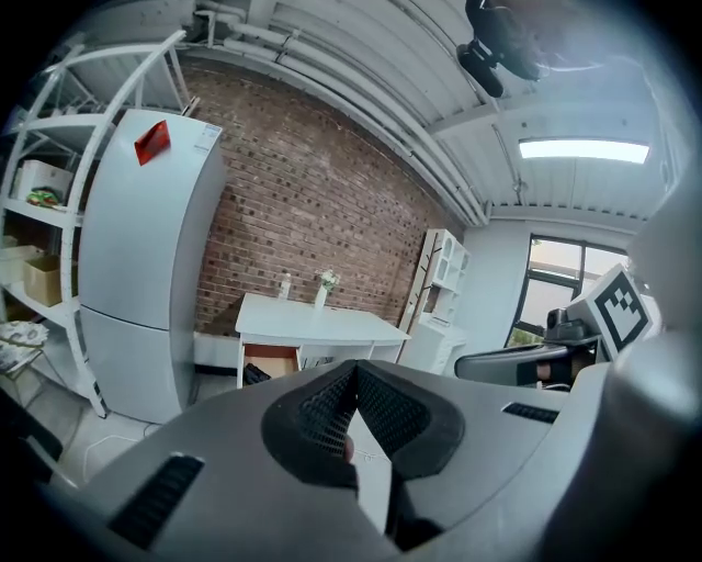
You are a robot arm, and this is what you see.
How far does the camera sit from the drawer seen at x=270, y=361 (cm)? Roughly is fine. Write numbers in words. Seventy-eight centimetres.
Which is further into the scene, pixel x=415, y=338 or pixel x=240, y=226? Pixel x=415, y=338.
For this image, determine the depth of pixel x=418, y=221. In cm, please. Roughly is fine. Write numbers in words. One hundred ninety-three centimetres.
